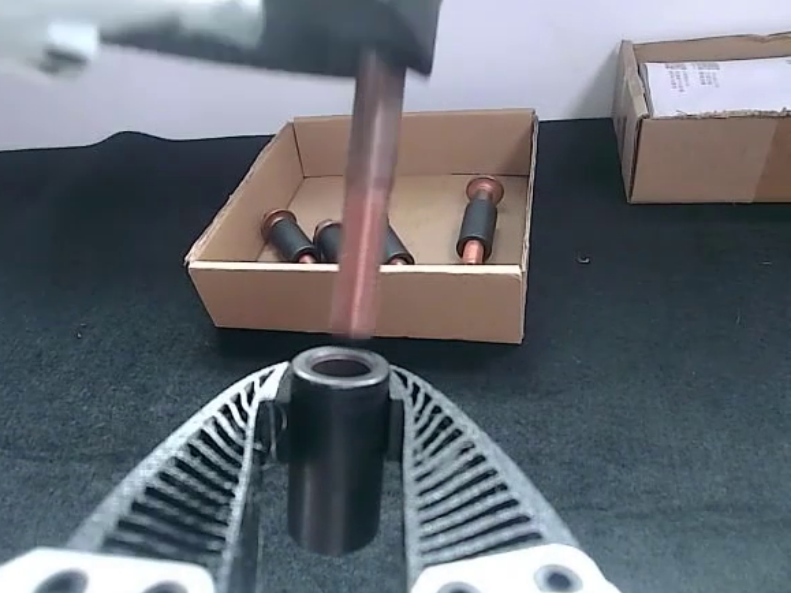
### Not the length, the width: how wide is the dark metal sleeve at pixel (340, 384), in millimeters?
Maybe 18 mm.

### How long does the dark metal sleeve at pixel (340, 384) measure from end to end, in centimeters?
Somewhere around 4.0 cm.

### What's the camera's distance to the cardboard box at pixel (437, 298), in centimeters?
26.8 cm, roughly.

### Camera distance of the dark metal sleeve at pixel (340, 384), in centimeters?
Looks like 11.2 cm.

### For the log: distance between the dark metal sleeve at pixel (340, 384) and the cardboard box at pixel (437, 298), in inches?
roughly 6.3 in

